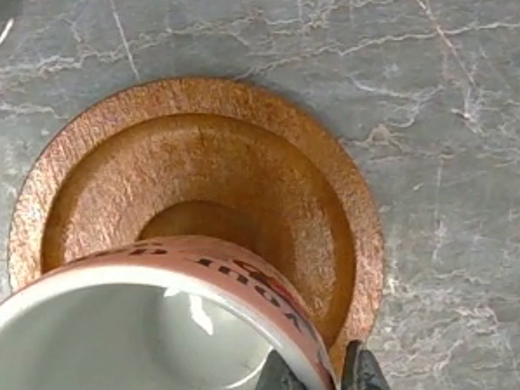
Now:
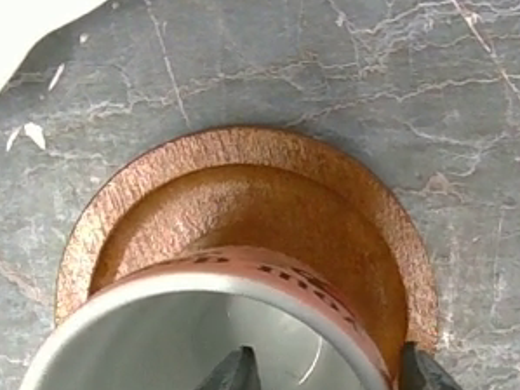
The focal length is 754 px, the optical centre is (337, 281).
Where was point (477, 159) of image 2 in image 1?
[416, 110]
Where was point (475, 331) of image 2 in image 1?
[419, 276]
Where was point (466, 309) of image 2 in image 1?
[409, 254]
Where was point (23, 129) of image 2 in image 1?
out of view
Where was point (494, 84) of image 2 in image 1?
[430, 39]
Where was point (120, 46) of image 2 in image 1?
[70, 1]
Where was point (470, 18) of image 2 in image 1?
out of view
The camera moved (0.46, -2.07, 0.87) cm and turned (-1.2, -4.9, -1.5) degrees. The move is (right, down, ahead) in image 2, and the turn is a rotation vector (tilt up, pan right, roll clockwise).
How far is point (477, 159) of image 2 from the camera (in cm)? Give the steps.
Match in image 1: (416, 110)
Lens distortion: small
Corrected for the turn = (416, 110) rotated by (1.2, 4.9, 1.5) degrees = (487, 94)
Parallax in y = 94 - 159 = -65 px
Pixels from centre = 94 - 281 = -187 px
Depth = (focal length * move down - pixels from centre * move ahead) / parallax = (754 * (-2.07) - (-187) * 0.87) / (-65) = (-1560.78 - (-162.69)) / (-65) = -1398.09 / (-65) = 21.5 cm
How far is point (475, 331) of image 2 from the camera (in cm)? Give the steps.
Match in image 1: (419, 276)
Lens distortion: small
Corrected for the turn = (419, 276) rotated by (1.2, 4.9, 1.5) degrees = (485, 263)
Parallax in y = 263 - 331 = -68 px
Pixels from centre = 263 - 281 = -18 px
Depth = (focal length * move down - pixels from centre * move ahead) / parallax = (754 * (-2.07) - (-18) * 0.87) / (-68) = (-1560.78 - (-15.66)) / (-68) = -1545.12 / (-68) = 22.7 cm
